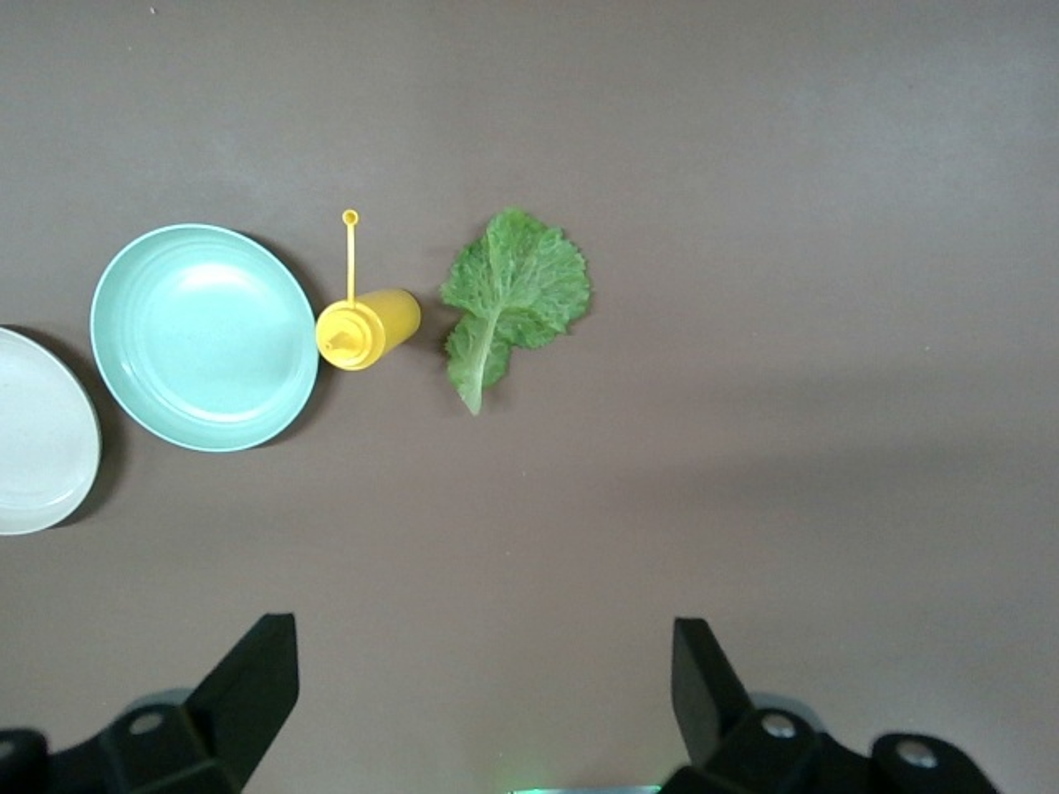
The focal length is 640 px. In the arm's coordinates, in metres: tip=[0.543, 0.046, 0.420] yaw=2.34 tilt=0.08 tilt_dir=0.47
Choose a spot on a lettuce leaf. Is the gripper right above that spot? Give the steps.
Lettuce leaf: at (520, 285)
Where the gripper would land: (528, 374)
Offset right in the picture: about -0.005 m
Offset up in the picture: about 0.080 m
Picture right, in the arm's axes = (cos(yaw), sin(yaw)) = (cos(2.34), sin(2.34)) = (-0.696, 0.718)
Picture up, in the arm's axes = (-sin(yaw), cos(yaw)) = (-0.718, -0.696)
Move = offset right * picture right + offset up * picture up = -0.005 * (-0.696, 0.718) + 0.080 * (-0.718, -0.696) = (-0.054, -0.059) m
New position = tip + move = (0.543, 0.046) + (-0.054, -0.059) = (0.489, -0.013) m
Length of the move = sqrt((-0.054)^2 + (-0.059)^2) = 0.080 m
Lined up (within 0.02 m)? 0.080 >= 0.02, so no
